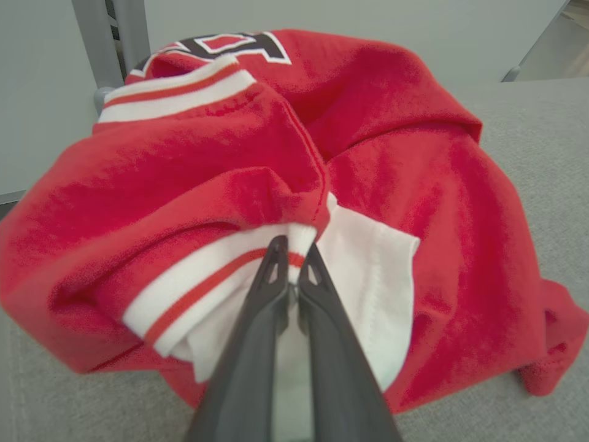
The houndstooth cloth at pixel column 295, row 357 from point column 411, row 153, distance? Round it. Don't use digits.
not found
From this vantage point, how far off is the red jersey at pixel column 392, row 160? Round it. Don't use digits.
fourteen centimetres
